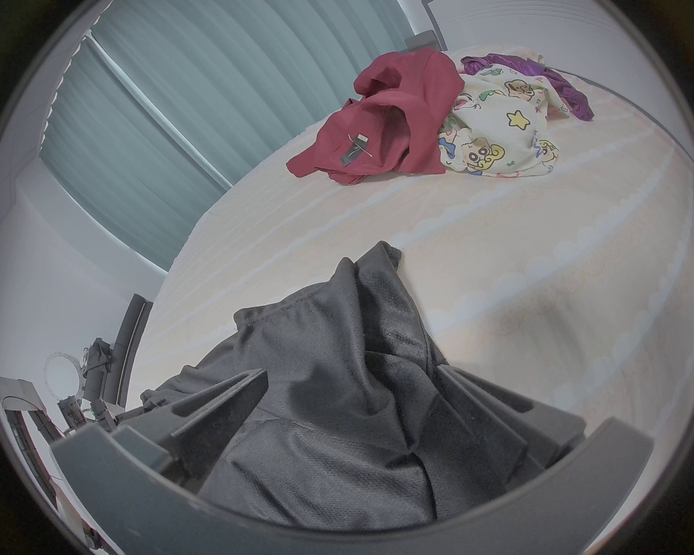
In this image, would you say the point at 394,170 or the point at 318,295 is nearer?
the point at 318,295

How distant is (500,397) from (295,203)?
1.141ft

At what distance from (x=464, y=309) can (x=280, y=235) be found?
0.260 meters

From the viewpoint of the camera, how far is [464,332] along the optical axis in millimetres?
101

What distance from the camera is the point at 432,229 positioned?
150 mm

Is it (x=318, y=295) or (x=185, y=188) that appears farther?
(x=185, y=188)

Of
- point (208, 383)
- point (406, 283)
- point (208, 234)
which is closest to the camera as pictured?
point (406, 283)

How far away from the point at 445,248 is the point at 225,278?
1.144 ft

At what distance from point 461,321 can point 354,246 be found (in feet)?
0.383

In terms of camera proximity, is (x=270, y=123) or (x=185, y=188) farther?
(x=185, y=188)

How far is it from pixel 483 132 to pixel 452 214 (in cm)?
8.7

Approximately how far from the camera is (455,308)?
11.2cm

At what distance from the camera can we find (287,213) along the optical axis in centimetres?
30.9

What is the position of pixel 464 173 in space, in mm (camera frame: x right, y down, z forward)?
(124, -110, 162)

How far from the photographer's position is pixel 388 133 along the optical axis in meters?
0.167

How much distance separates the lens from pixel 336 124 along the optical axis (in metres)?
0.185

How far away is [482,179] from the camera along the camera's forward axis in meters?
0.148

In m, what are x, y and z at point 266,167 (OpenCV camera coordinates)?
(-0.374, -0.517, 0.756)

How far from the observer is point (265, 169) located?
2.447ft

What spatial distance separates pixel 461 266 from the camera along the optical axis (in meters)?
0.122

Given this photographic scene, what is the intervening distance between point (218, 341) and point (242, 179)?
114.1 centimetres

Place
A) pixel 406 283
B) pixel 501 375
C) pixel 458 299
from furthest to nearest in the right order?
pixel 406 283
pixel 458 299
pixel 501 375

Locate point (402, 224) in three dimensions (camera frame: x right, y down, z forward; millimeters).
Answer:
(52, -50, 168)
